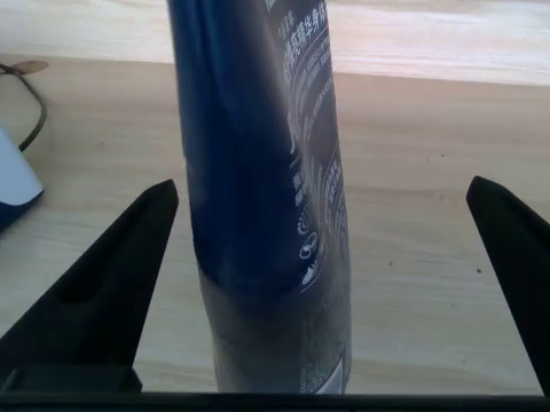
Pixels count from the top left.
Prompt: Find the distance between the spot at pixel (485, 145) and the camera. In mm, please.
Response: About 331mm

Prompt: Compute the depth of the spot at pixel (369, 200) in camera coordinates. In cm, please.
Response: About 28.3cm

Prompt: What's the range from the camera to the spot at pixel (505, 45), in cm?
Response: About 39.6cm

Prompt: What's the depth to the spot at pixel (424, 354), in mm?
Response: About 196mm

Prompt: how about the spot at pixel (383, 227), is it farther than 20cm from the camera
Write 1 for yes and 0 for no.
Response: 1

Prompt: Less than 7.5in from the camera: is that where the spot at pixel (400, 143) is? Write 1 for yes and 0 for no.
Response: 0

